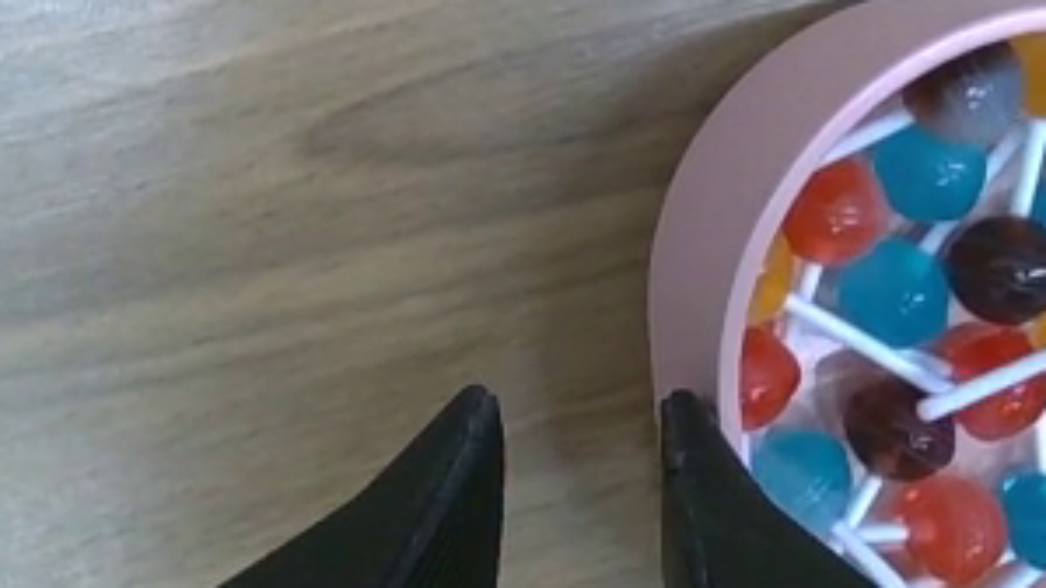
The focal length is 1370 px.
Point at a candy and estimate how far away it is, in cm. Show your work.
Pixel: (991, 281)
Edges: (981, 218), (1031, 318)
Apparent size = sqrt((1031 - 981)^2 + (318 - 218)^2) = 112 px
Physical size: about 1.4 cm
Depth = focal length * physical size / apparent size = 1370 * 1.4 / 112 = 17.1 cm
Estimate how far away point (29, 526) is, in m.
0.17
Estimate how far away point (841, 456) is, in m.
0.18
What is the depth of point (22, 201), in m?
0.16
